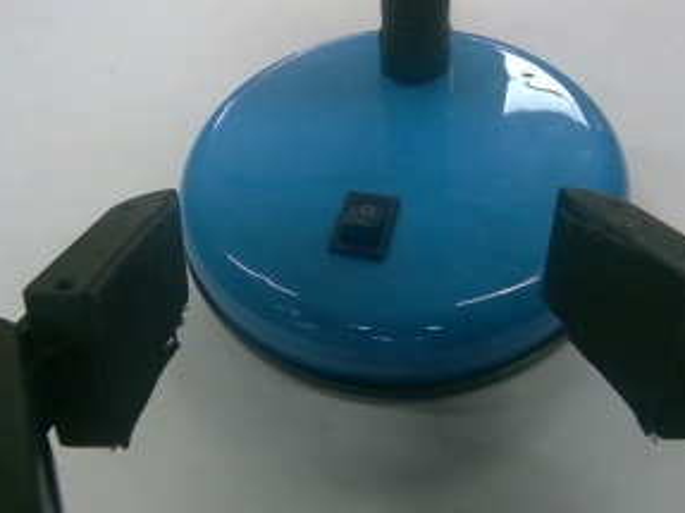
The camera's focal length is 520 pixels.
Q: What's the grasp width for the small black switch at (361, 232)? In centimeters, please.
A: 1.4 cm
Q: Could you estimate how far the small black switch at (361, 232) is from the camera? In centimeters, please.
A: 13.9 cm
